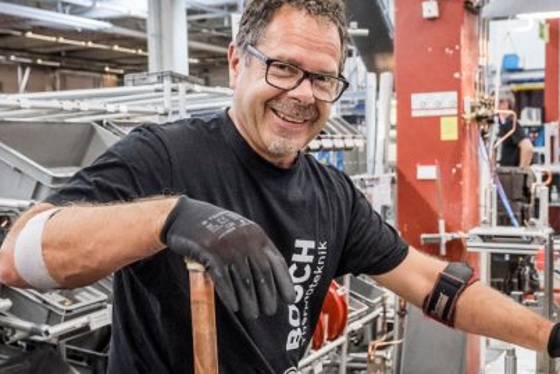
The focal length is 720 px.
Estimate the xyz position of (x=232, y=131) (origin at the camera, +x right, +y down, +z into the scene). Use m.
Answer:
(-0.10, -0.12, 1.63)

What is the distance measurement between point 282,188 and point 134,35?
1354 cm

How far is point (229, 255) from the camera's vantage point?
1.02 m

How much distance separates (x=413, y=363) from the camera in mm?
4872

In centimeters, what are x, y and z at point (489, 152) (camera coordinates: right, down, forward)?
(157, -26, 538)

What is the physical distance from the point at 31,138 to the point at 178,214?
8.55ft

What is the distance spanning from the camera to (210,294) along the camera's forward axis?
99 cm

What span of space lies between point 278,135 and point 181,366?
52 cm

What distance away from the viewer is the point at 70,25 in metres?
12.7

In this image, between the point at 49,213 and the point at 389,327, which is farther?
the point at 389,327

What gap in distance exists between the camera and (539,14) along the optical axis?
11.9 feet

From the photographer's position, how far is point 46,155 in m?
3.58

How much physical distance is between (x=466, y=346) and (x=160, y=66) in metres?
5.22

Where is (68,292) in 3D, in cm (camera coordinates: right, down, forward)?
(-87, 44, 299)

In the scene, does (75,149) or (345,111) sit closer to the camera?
(75,149)

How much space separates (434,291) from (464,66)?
344cm

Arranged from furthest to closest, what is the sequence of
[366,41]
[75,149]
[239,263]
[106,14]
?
[106,14], [366,41], [75,149], [239,263]

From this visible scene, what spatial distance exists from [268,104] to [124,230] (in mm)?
508

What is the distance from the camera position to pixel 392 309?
491 centimetres

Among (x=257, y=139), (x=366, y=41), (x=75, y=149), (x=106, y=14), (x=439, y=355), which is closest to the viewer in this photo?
(x=257, y=139)

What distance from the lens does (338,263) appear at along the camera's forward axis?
1859mm

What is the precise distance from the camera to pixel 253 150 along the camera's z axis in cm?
161

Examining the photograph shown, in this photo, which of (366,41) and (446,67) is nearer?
(446,67)
